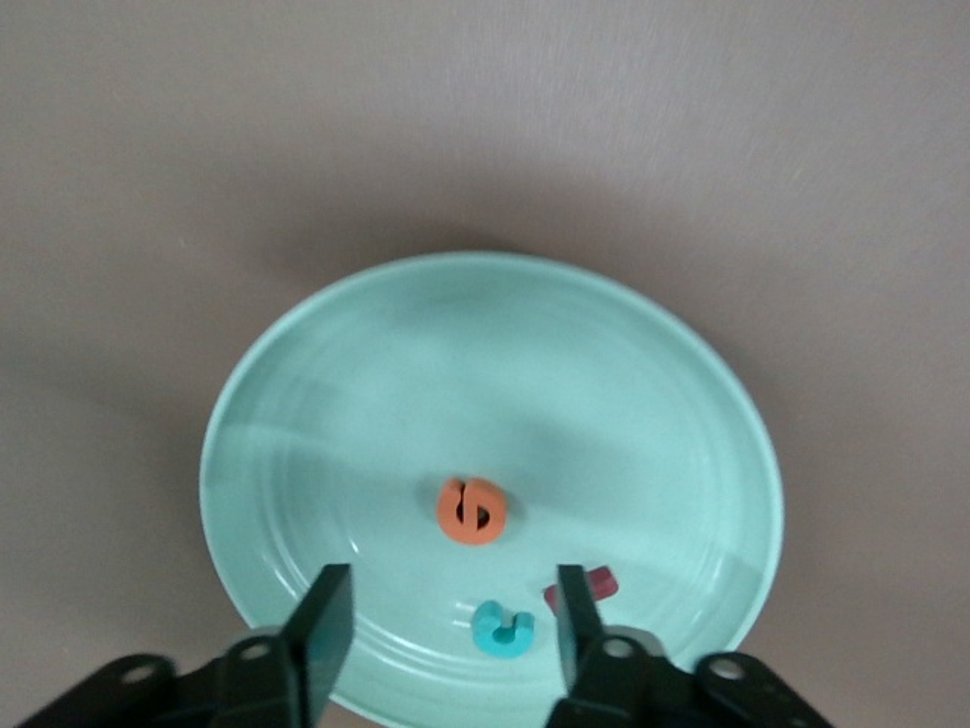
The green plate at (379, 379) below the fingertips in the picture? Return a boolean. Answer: False.
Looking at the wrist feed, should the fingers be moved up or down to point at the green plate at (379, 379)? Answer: Camera frame says up.
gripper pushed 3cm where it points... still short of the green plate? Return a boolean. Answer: true
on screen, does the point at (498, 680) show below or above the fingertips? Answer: In the image, the point at (498, 680) is below the fingertips.
